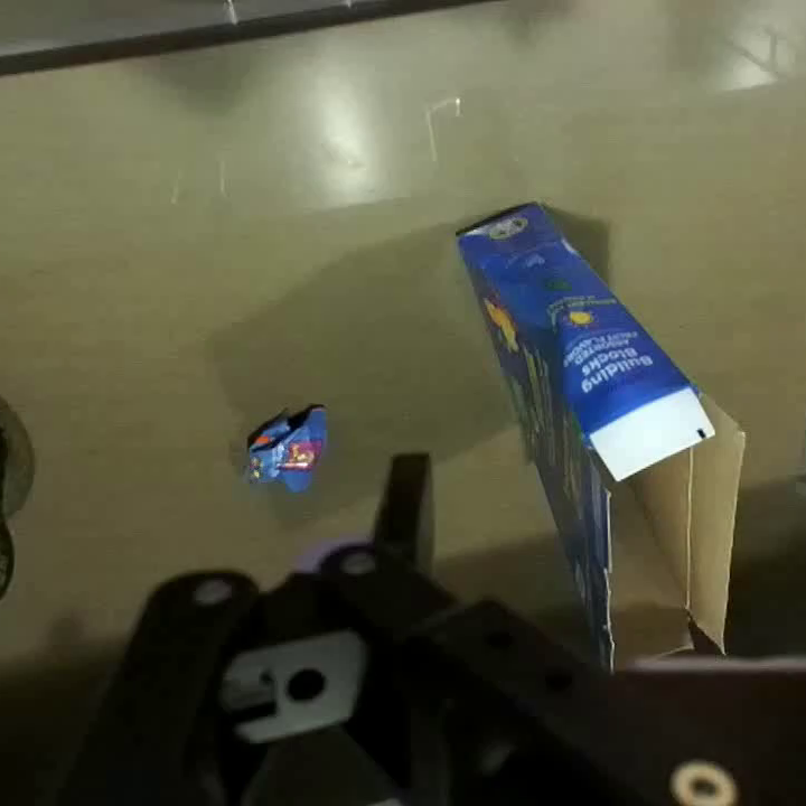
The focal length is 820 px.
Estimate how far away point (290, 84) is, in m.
0.46
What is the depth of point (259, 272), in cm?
52.2
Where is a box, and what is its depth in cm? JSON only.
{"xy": [631, 440], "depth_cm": 36.3}
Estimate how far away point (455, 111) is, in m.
0.49
